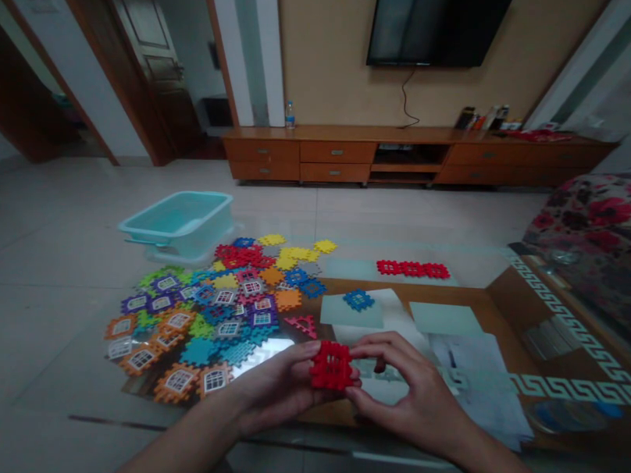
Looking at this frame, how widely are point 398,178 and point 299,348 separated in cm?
189.1

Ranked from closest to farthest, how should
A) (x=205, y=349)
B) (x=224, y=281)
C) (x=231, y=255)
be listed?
(x=205, y=349) → (x=224, y=281) → (x=231, y=255)

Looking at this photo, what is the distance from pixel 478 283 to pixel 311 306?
934 millimetres

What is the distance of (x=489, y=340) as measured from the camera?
2.457 ft

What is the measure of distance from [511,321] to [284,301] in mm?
786

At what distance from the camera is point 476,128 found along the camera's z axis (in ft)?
6.067

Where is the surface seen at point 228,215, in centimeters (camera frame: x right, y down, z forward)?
(-24.3, -7.7, 66.8)

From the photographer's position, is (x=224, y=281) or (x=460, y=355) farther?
(x=460, y=355)

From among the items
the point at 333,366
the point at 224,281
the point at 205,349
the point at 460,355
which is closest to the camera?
the point at 333,366

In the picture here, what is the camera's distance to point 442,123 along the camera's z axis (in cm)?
183.7

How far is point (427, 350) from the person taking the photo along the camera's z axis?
0.604 meters

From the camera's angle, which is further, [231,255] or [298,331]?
[231,255]

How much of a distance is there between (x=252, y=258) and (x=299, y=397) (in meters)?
0.397

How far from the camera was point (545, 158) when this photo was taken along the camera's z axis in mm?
1589

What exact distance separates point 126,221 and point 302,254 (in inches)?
16.44

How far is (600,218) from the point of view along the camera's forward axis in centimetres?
88.1

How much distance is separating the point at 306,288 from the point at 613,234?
3.580 feet

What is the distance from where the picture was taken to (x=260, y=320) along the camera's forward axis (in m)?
0.456

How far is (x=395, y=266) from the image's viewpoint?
0.601 meters

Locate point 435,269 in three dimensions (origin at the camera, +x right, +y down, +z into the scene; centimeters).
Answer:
(29.0, 10.6, 59.4)

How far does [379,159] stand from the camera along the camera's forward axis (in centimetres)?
174.9

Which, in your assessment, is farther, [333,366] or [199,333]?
[199,333]

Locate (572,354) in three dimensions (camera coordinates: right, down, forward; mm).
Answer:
(658, 400, 640)
